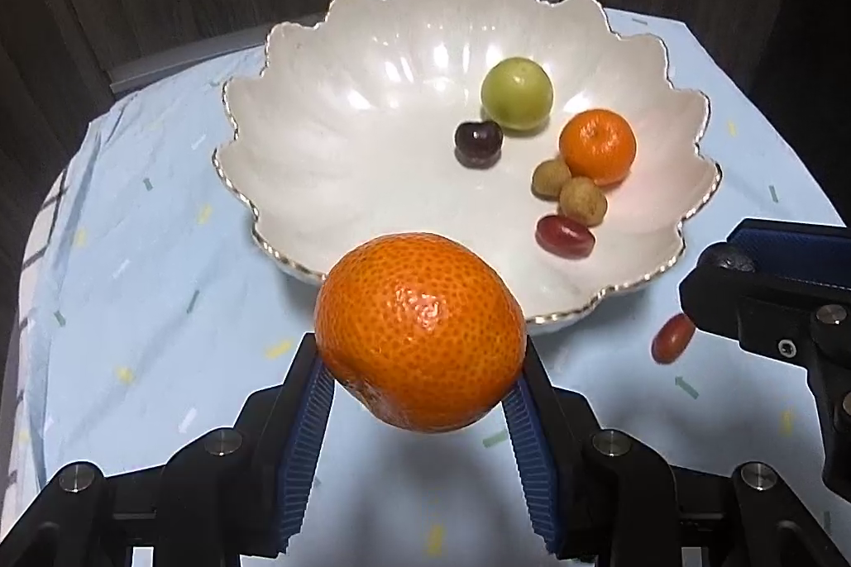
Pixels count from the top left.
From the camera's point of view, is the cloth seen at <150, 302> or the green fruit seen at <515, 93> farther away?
The green fruit.
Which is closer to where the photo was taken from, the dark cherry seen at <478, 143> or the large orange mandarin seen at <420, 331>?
The large orange mandarin.
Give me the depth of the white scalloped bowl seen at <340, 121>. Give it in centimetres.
Approximately 34.1 cm.
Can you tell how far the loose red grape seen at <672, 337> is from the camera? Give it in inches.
Approximately 9.2 in.
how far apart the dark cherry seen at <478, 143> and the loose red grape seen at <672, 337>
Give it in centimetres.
Approximately 16.0 cm.
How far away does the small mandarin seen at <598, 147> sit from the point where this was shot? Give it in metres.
Approximately 0.280 m.
